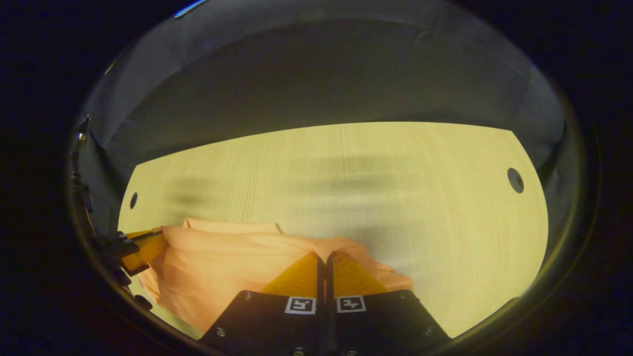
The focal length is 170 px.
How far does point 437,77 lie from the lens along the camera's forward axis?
188 mm

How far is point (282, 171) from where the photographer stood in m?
0.27

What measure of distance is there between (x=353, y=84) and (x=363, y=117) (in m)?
0.08

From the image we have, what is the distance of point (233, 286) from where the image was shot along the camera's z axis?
157 mm

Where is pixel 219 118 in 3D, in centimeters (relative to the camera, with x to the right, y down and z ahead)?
(-19.7, -13.6, 28.4)

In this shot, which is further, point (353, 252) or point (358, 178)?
point (358, 178)

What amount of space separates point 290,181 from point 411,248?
197 mm

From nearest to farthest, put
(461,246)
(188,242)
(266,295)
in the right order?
(266,295), (461,246), (188,242)

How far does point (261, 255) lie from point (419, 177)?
0.25m

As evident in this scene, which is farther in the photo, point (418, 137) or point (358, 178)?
point (418, 137)

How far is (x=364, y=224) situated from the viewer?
19.6cm

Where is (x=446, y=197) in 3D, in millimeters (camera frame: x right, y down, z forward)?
(188, 32, 193)

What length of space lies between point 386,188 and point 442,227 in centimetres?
10.2

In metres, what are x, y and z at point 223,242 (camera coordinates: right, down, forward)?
(-0.130, 0.101, 0.197)

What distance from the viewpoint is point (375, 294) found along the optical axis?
0.212 feet

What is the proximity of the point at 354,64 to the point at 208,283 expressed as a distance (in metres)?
0.42

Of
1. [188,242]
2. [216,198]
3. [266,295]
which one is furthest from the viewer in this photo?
[216,198]

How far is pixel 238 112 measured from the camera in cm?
27.6

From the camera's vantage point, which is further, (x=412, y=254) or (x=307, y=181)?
(x=307, y=181)

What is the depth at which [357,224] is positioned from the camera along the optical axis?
0.20 meters

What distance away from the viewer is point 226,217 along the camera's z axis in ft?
0.75

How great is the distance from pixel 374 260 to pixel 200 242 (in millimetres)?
243

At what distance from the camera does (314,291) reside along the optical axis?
78mm
